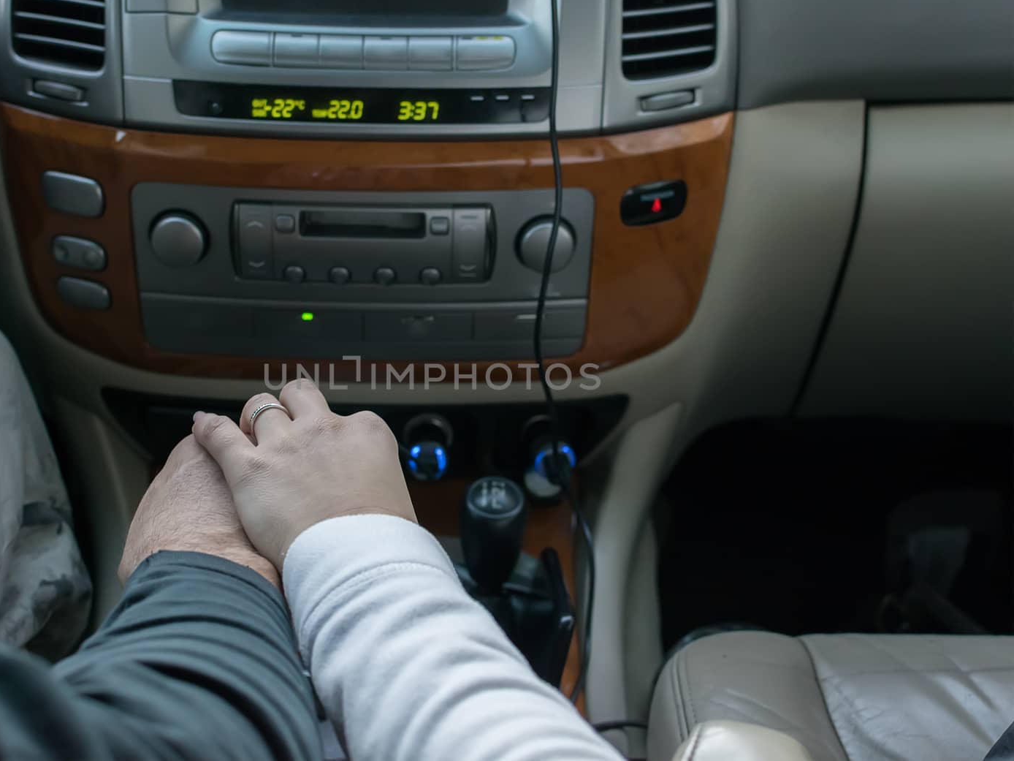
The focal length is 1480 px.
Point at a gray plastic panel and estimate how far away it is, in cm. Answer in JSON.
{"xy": [254, 289], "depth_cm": 97.2}
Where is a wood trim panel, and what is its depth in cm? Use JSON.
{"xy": [605, 167], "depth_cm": 93.2}
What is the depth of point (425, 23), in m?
0.903
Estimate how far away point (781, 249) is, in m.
1.007
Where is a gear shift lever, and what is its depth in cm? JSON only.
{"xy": [493, 531], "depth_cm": 95.7}
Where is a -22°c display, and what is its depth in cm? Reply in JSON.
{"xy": [359, 105], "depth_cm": 90.5}
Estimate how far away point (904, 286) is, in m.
1.036
